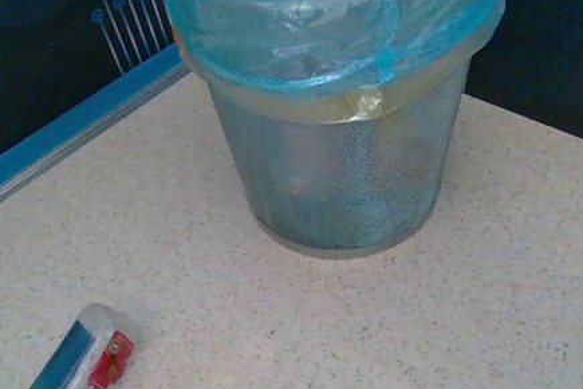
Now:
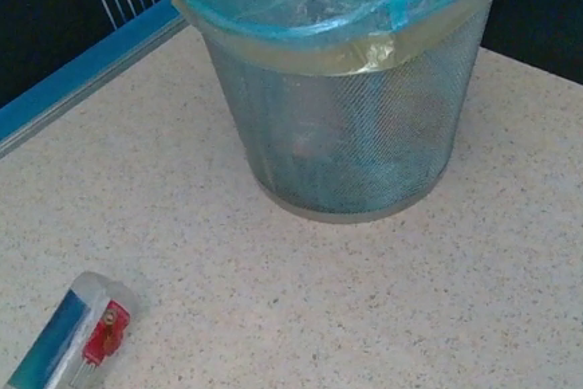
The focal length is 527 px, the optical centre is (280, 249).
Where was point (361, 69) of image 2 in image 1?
[352, 117]
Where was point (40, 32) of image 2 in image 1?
[52, 77]
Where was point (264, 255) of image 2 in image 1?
[262, 288]
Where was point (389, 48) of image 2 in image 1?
[377, 100]
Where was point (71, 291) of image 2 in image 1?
[78, 322]
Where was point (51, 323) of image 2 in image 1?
[58, 352]
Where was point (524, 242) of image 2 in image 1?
[508, 276]
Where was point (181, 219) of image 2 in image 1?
[183, 254]
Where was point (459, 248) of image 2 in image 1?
[446, 283]
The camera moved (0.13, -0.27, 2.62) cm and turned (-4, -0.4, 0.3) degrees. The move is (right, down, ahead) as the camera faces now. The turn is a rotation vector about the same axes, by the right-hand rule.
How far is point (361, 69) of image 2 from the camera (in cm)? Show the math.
Match in image 1: (352, 117)
Lens distortion: small
Corrected for the turn = (352, 117) rotated by (4, 0.4, -0.3) degrees = (356, 77)
Shift in y = 77 − 69 = 8 px, too small to triangulate
Depth ≈ 33.3 cm
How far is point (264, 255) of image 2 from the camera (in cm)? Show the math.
Match in image 1: (262, 288)
Lens distortion: small
Corrected for the turn = (262, 288) rotated by (4, 0.4, -0.3) degrees = (266, 251)
Shift in y = 251 − 255 = -4 px, too small to triangulate
Depth ≈ 49.8 cm
